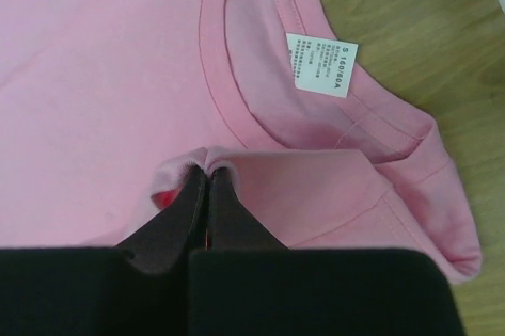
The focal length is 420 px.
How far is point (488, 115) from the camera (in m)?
0.21
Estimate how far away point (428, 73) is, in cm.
22.0
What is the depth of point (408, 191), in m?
0.23
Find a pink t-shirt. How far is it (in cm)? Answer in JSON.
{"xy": [104, 53], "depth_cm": 31.2}
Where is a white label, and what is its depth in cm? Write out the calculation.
Location: (322, 62)
Edge pixels: (291, 61), (351, 71)
Span in the image = sqrt((351 - 291)**2 + (71 - 61)**2) = 61 px
Actual span ~ 3.5 cm
Depth = focal length * actual span / span in the image = 420 * 3.5 / 61 = 24.1 cm
